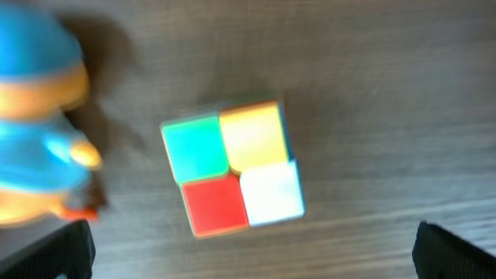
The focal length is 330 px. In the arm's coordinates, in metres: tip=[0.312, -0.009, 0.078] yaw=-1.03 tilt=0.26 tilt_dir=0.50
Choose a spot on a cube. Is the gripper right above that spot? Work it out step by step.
Cube: at (269, 182)
Going straight down, the gripper lands at: (255, 185)
Error right in the picture ≈ 0.005 m
Error up in the picture ≈ 0.001 m
Picture right, in the arm's axes = (cos(yaw), sin(yaw)) = (cos(-1.03), sin(-1.03)) = (0.515, -0.857)
Picture up, in the arm's axes = (-sin(yaw), cos(yaw)) = (0.857, 0.515)
Move = error right · picture right + error up · picture up = 0.005 · (0.515, -0.857) + 0.001 · (0.857, 0.515) = (0.003, -0.004) m
Goal = tip + move = (0.312, -0.009) + (0.003, -0.004) = (0.315, -0.013) m
Length of the move = √(0.003² + (-0.004)²) = 0.005 m
Lined up (within 0.02 m)? 0.005 < 0.02, so yes
